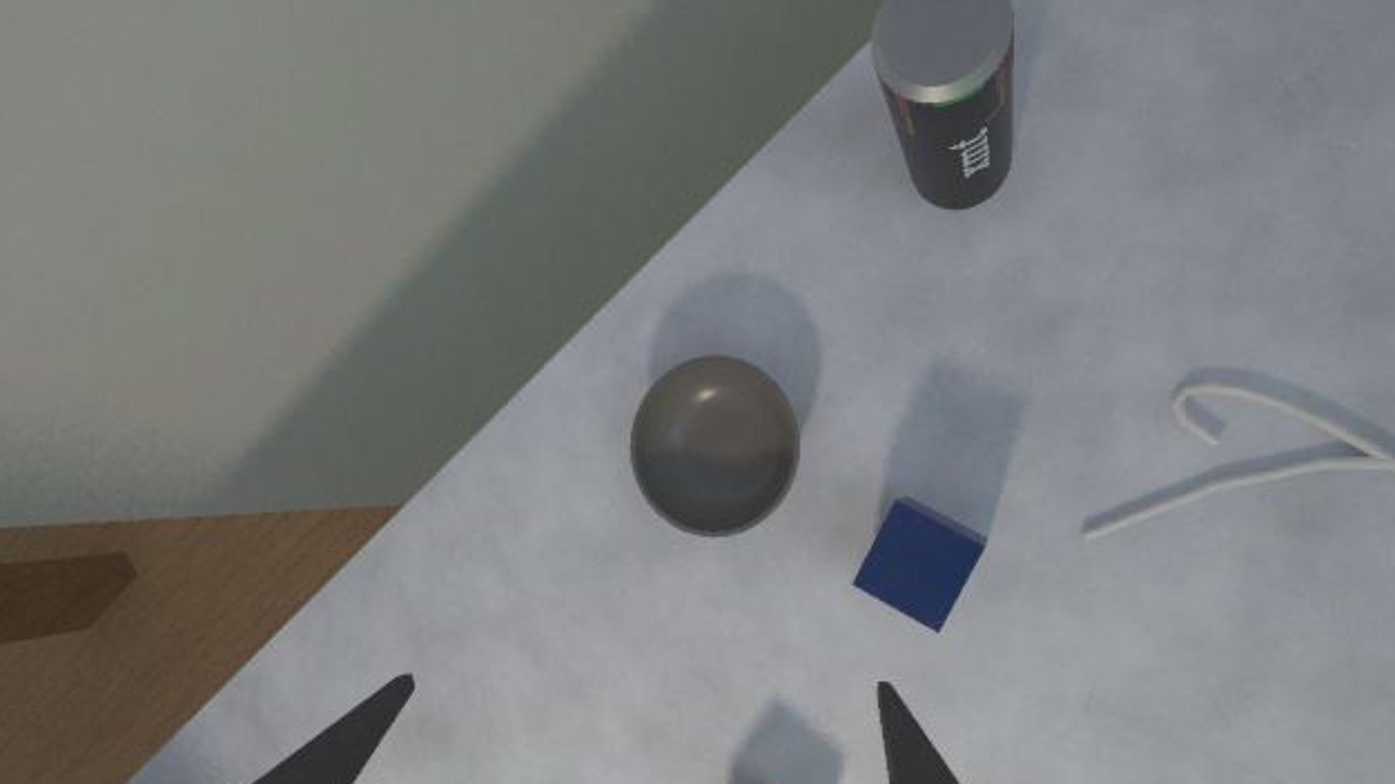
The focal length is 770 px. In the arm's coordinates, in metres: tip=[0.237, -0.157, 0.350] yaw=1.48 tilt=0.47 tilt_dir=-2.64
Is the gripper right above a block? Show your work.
Block: pixel (919, 562)
Going straight down, the gripper lands at: (868, 552)
Gap right in the image ≈ 0.034 m
Gap up in the image ≈ 0.001 m
Image right, in the arm's axes = (cos(yaw), sin(yaw)) = (cos(1.48), sin(1.48)) = (0.091, 0.996)
Image up, in the arm's axes = (-sin(yaw), cos(yaw)) = (-0.996, 0.091)
Move = gap right × image right + gap up × image up = 0.034 × (0.091, 0.996) + 0.001 × (-0.996, 0.091) = (0.002, 0.034) m
New position = tip + move = (0.237, -0.157) + (0.002, 0.034) = (0.239, -0.123) m
Length of the move = √(0.002² + 0.034²) = 0.034 m
Lined up (within 0.02 m)? 0.034 ≥ 0.02, so no
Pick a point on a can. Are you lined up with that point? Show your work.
Can: pixel (950, 79)
Going straight down, the gripper lands at: (868, 552)
Gap right in the image ≈ 0.053 m
Gap up in the image ≈ 0.192 m
Image right, in the arm's axes = (cos(yaw), sin(yaw)) = (cos(1.48), sin(1.48)) = (0.091, 0.996)
Image up, in the arm's axes = (-sin(yaw), cos(yaw)) = (-0.996, 0.091)
Move = gap right × image right + gap up × image up = 0.053 × (0.091, 0.996) + 0.192 × (-0.996, 0.091) = (-0.186, 0.070) m
New position = tip + move = (0.237, -0.157) + (-0.186, 0.070) = (0.051, -0.087) m
Length of the move = √((-0.186)² + 0.070²) = 0.199 m
Lined up (within 0.02 m)? 0.199 ≥ 0.02, so no
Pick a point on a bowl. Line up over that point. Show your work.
Bowl: pixel (714, 446)
Going straight down, the gripper lands at: (868, 552)
Gap right in the image ≈ -0.091 m
Gap up in the image ≈ 0.059 m
Image right, in the arm's axes = (cos(yaw), sin(yaw)) = (cos(1.48), sin(1.48)) = (0.091, 0.996)
Image up, in the arm's axes = (-sin(yaw), cos(yaw)) = (-0.996, 0.091)
Move = gap right × image right + gap up × image up = -0.091 × (0.091, 0.996) + 0.059 × (-0.996, 0.091) = (-0.067, -0.085) m
New position = tip + move = (0.237, -0.157) + (-0.067, -0.085) = (0.170, -0.242) m
Length of the move = √((-0.067)² + (-0.085)²) = 0.108 m
Already lined up (within 0.02 m)? 0.108 ≥ 0.02, so no
